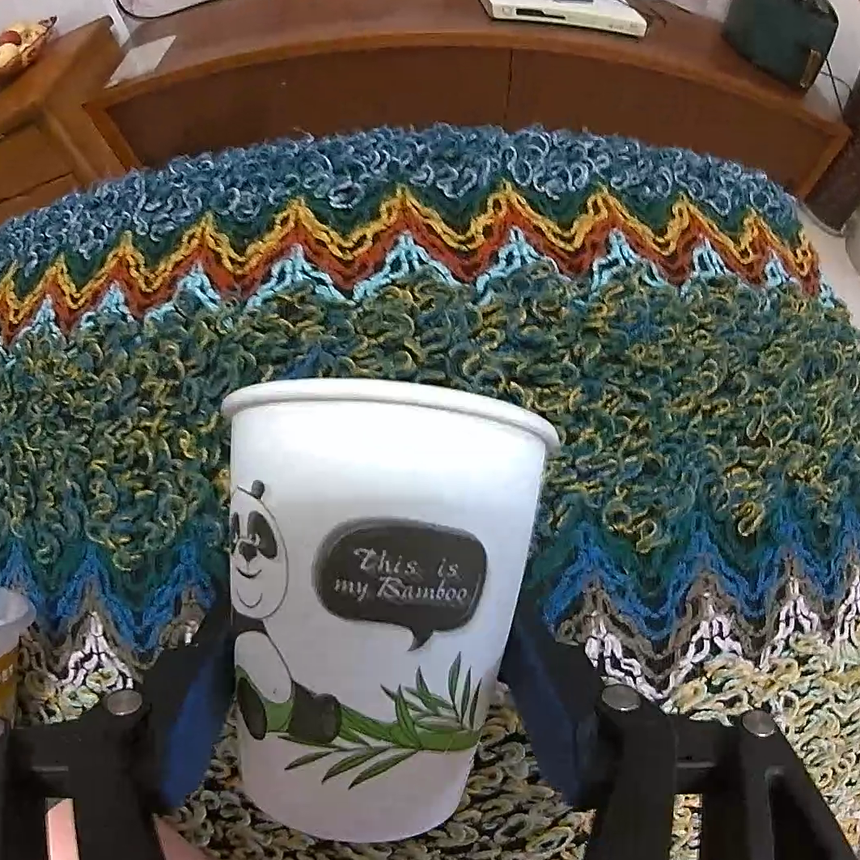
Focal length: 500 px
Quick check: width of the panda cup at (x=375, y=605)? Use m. 0.052 metres.
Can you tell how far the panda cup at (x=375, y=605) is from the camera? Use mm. 77 millimetres.
